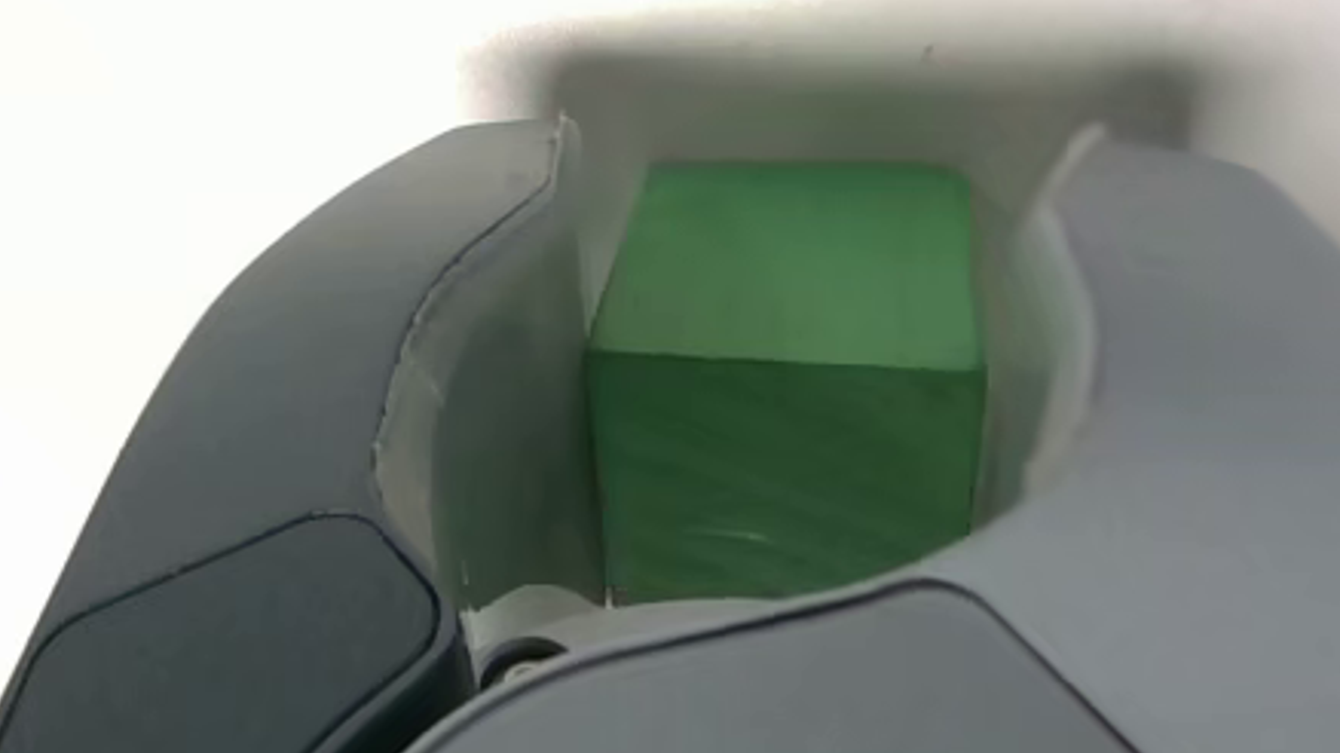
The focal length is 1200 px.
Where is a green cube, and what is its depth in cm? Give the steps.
Position in the image: (790, 381)
Endpoints: (588, 386), (982, 367)
Apparent size = √((982 − 588)² + (386 − 367)²) = 394 px
Actual size ≈ 3.7 cm
Depth = focal length × actual size ÷ apparent size = 1200 × 3.7 ÷ 394 = 11.3 cm
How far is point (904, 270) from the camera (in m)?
0.122
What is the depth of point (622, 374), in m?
0.115
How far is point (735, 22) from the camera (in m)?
0.141
